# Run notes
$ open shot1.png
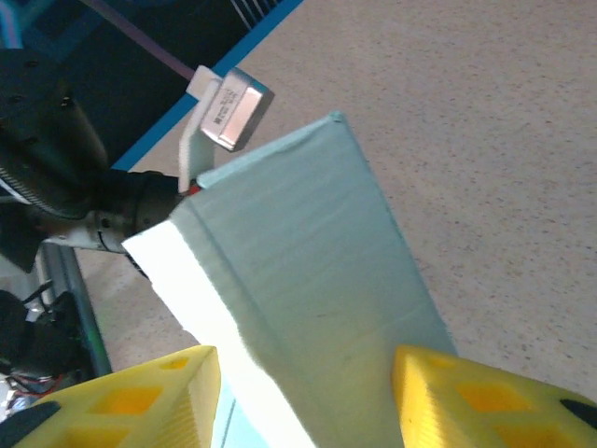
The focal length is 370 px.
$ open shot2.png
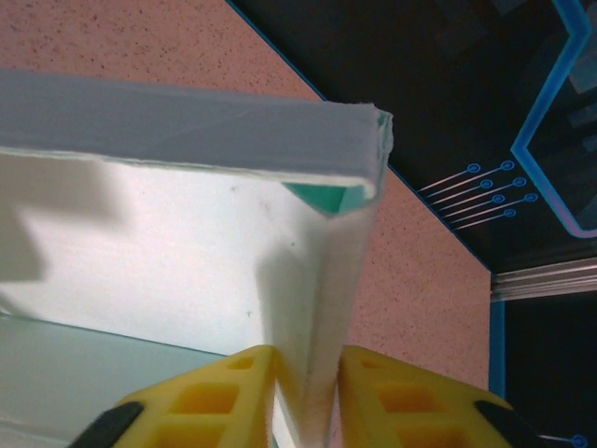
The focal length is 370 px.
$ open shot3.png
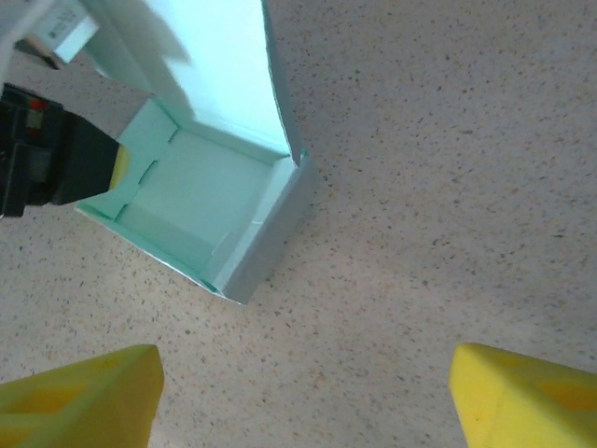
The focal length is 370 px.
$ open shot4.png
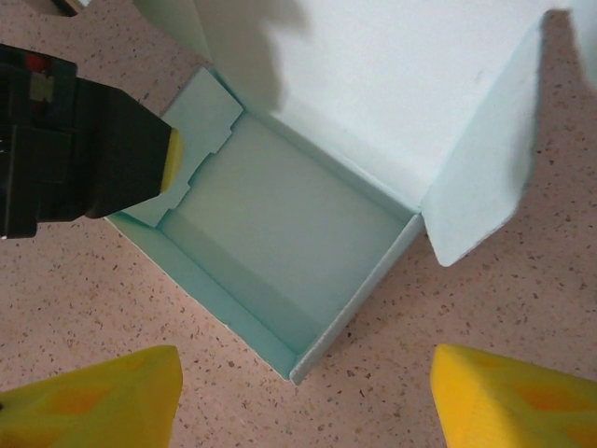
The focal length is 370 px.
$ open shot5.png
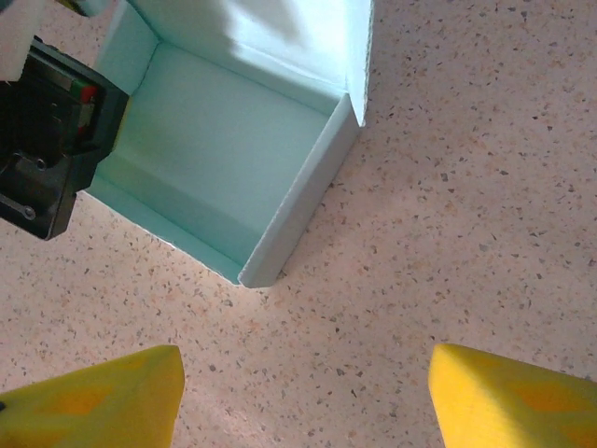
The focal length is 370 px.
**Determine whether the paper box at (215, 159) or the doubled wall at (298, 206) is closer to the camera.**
The doubled wall.

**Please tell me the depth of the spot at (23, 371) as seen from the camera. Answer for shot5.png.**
23.0 cm.

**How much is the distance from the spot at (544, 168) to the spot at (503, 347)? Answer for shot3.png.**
13.9 cm.

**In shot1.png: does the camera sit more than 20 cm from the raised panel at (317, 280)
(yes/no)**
No.

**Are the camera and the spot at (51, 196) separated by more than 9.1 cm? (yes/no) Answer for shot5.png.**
Yes.

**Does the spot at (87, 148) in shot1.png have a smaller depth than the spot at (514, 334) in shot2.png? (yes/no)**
Yes.

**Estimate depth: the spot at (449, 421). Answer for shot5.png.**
8.3 cm.

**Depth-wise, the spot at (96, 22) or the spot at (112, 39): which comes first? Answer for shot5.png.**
The spot at (112, 39).

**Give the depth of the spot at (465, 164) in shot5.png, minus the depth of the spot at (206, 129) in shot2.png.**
12.2 cm.

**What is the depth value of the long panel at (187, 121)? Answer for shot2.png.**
6.7 cm.

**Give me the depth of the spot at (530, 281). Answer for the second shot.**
65.4 cm.

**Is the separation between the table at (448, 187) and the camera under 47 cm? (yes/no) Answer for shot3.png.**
Yes.

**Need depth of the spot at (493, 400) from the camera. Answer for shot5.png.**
6.4 cm.

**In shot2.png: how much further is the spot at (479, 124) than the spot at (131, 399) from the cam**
40.6 cm.

